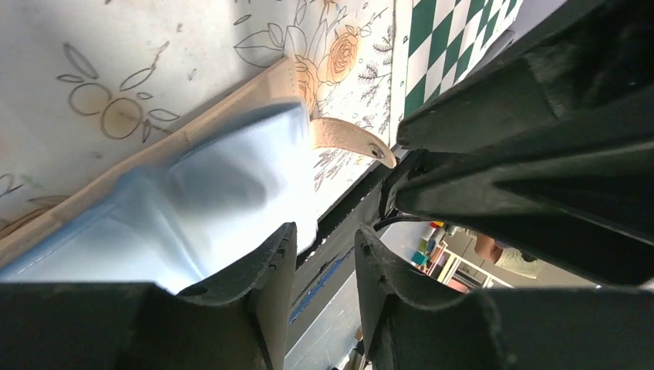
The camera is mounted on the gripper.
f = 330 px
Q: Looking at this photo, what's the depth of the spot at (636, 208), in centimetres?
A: ~9.2 cm.
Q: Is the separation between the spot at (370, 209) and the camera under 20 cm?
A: No.
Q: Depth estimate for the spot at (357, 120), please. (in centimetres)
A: ~22.4 cm.
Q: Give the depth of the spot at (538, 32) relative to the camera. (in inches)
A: ~4.4 in.
